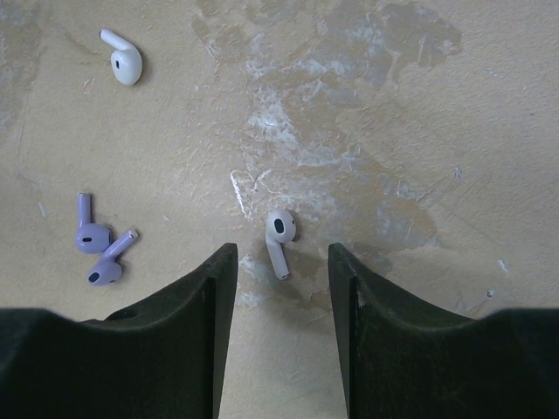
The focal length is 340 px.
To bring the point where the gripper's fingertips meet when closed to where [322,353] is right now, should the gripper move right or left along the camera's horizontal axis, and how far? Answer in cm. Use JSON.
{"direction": "right", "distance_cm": 1.9}

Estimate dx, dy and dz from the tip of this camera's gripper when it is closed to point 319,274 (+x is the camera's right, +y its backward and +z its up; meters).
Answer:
(0.017, -0.012, -0.013)

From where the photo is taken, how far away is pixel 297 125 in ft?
0.533

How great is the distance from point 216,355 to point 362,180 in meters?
0.098

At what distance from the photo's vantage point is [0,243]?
0.195 metres

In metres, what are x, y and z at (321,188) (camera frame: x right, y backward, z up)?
(0.017, -0.161, 0.012)

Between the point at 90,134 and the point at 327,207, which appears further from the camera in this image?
the point at 90,134

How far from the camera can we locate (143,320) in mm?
68

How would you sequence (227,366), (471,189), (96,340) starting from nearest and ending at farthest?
(96,340) < (471,189) < (227,366)

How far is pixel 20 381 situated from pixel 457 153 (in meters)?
0.161

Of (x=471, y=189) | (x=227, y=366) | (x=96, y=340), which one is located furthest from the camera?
(x=227, y=366)

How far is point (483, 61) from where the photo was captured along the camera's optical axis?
147mm

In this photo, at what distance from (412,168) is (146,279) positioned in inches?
5.62

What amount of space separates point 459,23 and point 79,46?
19.2cm

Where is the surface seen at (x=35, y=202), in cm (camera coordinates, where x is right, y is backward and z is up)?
(-14.0, -19.0, 0.7)

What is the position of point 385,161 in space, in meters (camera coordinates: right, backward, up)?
(0.046, -0.156, 0.024)

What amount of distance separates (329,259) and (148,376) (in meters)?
0.096

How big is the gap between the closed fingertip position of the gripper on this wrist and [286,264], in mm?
14

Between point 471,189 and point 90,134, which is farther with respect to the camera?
point 90,134

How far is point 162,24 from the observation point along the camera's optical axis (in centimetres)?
17.4

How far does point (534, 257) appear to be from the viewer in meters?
0.145

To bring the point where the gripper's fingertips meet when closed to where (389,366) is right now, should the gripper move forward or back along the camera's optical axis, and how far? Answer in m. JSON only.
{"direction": "back", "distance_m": 0.087}

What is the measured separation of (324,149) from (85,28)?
0.479ft

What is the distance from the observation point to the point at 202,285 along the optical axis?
0.315 feet

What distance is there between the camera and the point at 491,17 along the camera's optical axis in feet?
0.481

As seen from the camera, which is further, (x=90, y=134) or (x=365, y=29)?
(x=90, y=134)

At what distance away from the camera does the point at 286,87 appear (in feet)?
0.535
